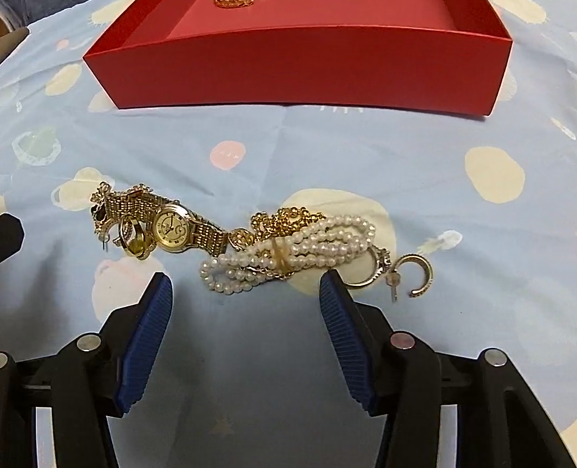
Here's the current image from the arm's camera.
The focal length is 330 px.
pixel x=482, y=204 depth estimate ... 134 millimetres.
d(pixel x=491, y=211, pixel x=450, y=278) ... 39 millimetres.
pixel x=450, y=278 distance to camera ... 123 millimetres.
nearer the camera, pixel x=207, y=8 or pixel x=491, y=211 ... Pixel x=491, y=211.
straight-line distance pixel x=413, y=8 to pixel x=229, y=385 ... 272 millimetres.
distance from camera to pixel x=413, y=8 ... 202 millimetres.
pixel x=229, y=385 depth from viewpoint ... 116 millimetres.
